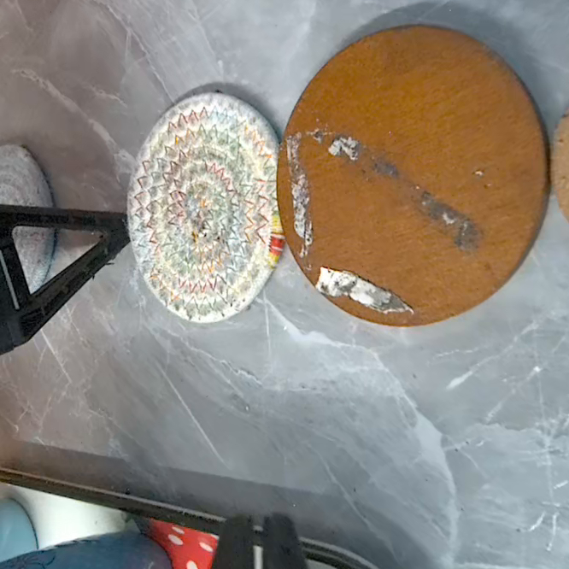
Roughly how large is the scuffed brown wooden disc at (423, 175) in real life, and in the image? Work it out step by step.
Real size ≈ 10.7 cm
Edges: (278, 175), (546, 175)
Size in the image = 546 − 278 = 268 px
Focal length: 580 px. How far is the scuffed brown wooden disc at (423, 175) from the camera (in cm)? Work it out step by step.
Depth = focal length × real size / size in the image = 580 × 10.7 / 268 = 23.2 cm
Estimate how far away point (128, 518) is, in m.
0.312
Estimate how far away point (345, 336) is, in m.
0.248
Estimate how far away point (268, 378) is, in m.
0.270
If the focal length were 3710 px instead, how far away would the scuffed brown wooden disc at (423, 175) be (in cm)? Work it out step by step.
Depth = focal length × real size / size in the image = 3710 × 10.7 / 268 = 148.1 cm
